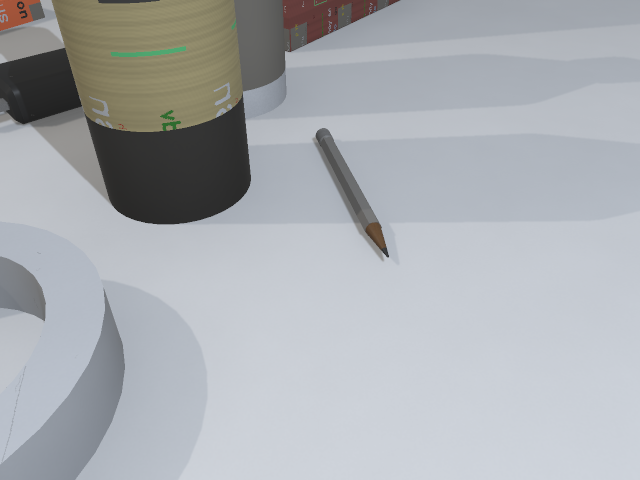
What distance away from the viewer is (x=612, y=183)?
0.790 feet

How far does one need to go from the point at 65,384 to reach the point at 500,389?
11.3 centimetres

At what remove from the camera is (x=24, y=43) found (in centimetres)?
37.9

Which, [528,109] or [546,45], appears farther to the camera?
[546,45]

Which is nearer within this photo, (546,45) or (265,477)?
(265,477)

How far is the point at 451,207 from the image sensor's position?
0.748 ft

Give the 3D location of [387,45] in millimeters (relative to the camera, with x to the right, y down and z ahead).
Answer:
(44, -127, 371)

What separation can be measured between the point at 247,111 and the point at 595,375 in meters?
0.200

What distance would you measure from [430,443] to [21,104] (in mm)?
249

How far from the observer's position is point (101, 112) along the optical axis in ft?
0.641

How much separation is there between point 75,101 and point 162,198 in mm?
120

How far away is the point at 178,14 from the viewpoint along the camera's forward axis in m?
0.176

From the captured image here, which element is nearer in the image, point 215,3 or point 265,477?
point 265,477

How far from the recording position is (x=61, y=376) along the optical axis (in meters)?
0.134

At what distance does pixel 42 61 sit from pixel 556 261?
0.885ft

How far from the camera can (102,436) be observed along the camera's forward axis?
0.147 metres

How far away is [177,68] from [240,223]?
0.207 feet

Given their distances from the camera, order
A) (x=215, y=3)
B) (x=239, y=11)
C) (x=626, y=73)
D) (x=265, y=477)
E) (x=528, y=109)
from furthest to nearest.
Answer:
(x=626, y=73) → (x=528, y=109) → (x=239, y=11) → (x=215, y=3) → (x=265, y=477)

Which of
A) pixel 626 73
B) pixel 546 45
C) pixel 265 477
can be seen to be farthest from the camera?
pixel 546 45

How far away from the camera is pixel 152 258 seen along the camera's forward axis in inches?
8.05

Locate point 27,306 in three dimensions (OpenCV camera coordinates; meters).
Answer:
(-0.093, 0.021, 0.181)

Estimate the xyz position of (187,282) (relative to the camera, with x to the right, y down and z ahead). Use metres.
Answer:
(-0.045, 0.015, 0.194)

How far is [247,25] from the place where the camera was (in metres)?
0.263
